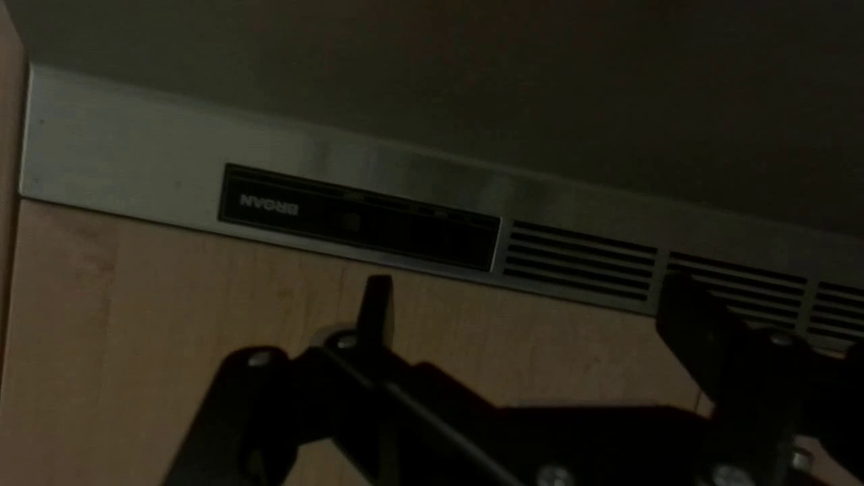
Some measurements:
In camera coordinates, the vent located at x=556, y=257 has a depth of 26 centimetres.
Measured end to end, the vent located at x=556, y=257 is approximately 8 centimetres.
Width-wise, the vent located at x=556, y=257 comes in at 3 centimetres.
